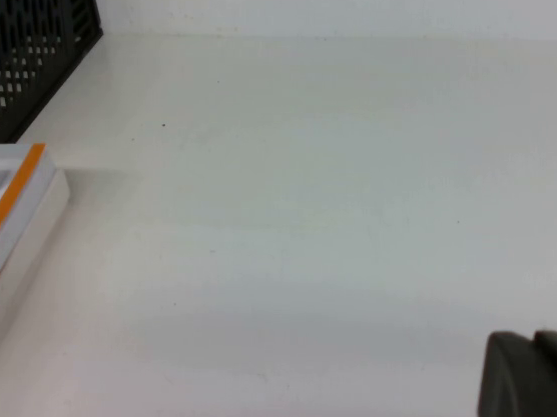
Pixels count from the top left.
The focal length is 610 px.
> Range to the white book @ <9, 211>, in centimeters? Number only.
33.2
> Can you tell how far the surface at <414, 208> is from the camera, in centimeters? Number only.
38.6
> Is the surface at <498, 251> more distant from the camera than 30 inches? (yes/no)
no
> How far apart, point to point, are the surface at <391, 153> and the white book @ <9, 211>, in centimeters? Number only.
25.0
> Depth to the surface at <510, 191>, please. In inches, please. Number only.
15.6
